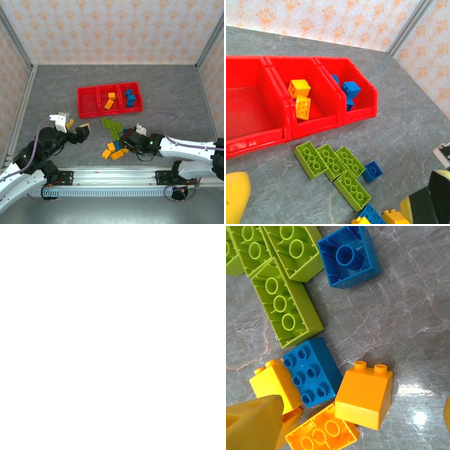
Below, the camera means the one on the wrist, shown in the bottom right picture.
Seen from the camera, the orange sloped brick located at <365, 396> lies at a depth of 5 in.
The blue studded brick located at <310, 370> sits 6 in from the camera.
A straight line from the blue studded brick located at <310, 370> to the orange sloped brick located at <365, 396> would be 2 in long.
